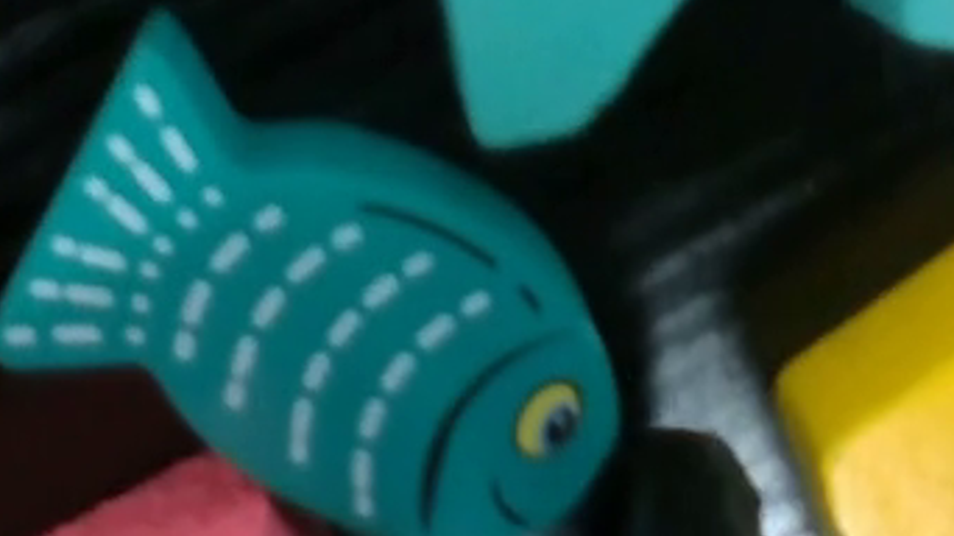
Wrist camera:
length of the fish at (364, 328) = 4.0 cm
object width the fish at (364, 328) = 2.4 cm
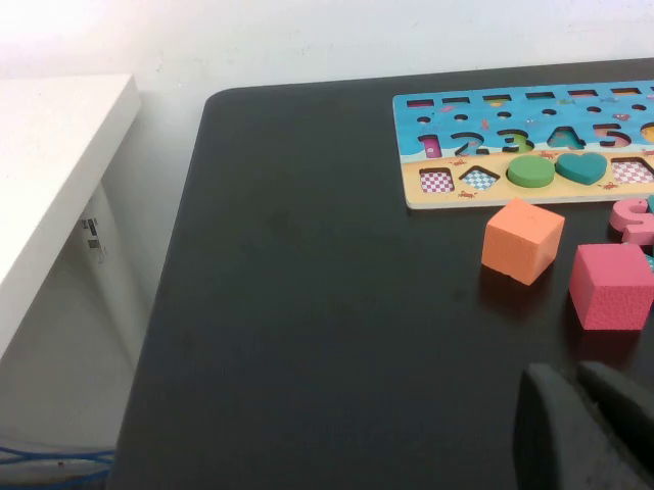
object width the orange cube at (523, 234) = 4.6 cm
